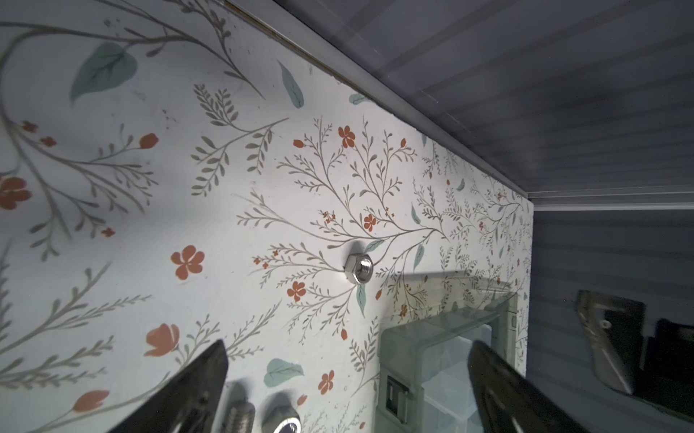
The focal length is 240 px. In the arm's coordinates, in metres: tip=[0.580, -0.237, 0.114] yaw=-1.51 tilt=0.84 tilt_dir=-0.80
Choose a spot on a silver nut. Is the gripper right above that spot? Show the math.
Silver nut: pixel (360, 265)
Where the gripper would land: (256, 303)
Gap right in the picture ≈ 0.093 m
Gap up in the picture ≈ 0.015 m
Picture right, in the arm's axes = (cos(yaw), sin(yaw)) = (cos(-1.51), sin(-1.51)) = (0.061, -0.998)
Picture up, in the arm's axes = (-sin(yaw), cos(yaw)) = (0.998, 0.061)
Move = gap right × picture right + gap up × picture up = 0.093 × (0.061, -0.998) + 0.015 × (0.998, 0.061) = (0.021, -0.092) m
New position = tip + move = (0.580, -0.237) + (0.021, -0.092) = (0.601, -0.329) m
Distance to move = √(0.021² + (-0.092)²) = 0.094 m
Lined up (within 0.02 m)? 0.094 ≥ 0.02, so no
